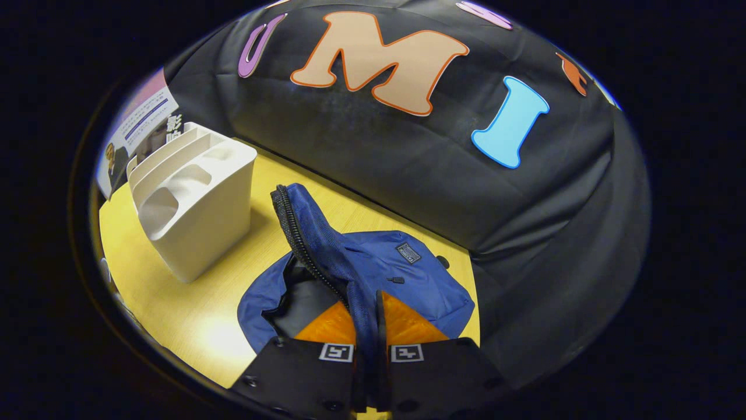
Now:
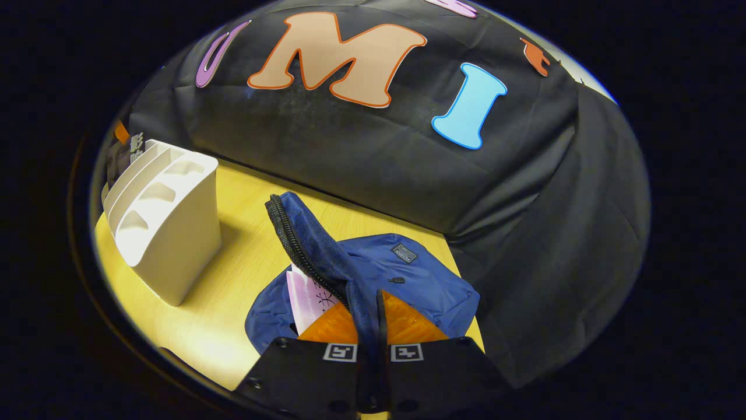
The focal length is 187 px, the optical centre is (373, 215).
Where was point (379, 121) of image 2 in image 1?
[419, 129]
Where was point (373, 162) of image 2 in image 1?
[409, 170]
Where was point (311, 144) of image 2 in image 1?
[350, 145]
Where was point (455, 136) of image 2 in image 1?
[493, 153]
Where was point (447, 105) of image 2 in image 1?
[488, 119]
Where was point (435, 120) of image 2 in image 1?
[475, 134]
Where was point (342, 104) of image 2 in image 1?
[383, 108]
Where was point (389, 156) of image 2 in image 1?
[425, 165]
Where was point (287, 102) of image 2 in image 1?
[328, 101]
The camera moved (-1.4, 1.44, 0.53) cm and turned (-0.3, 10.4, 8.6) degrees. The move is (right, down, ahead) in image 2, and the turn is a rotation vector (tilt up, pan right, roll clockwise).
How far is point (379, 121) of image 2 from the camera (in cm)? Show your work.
Match in image 1: (419, 129)
Lens distortion: too large to triangulate
Depth by eye: about 41.4 cm
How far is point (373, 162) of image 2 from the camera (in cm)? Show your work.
Match in image 1: (409, 170)
Lens distortion: too large to triangulate
Depth by eye: about 49.2 cm
